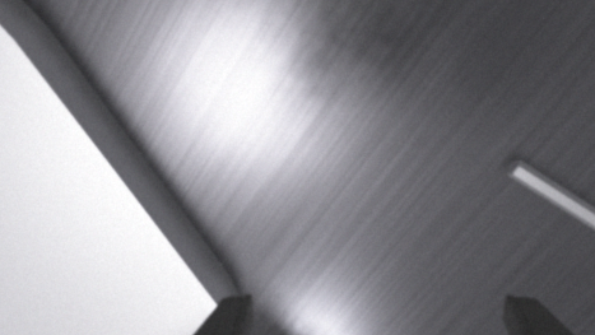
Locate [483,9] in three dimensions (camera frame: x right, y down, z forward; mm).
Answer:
(56, -48, 154)

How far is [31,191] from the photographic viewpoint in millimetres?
181

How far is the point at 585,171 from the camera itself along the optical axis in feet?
0.568

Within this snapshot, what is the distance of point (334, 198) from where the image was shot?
0.181m

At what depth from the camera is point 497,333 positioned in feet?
0.662

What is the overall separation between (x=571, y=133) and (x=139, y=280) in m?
0.160

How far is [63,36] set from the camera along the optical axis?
0.535 ft

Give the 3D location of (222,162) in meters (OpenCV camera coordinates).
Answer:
(-0.025, -0.002, 0.177)

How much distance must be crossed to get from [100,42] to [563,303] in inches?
7.47

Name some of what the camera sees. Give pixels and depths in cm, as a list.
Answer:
- tray (42, 219): 18.5 cm

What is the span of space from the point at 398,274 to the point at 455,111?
65 mm

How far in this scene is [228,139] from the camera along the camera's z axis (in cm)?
17.4

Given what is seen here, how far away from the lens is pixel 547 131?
168 millimetres

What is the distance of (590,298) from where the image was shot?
0.635ft
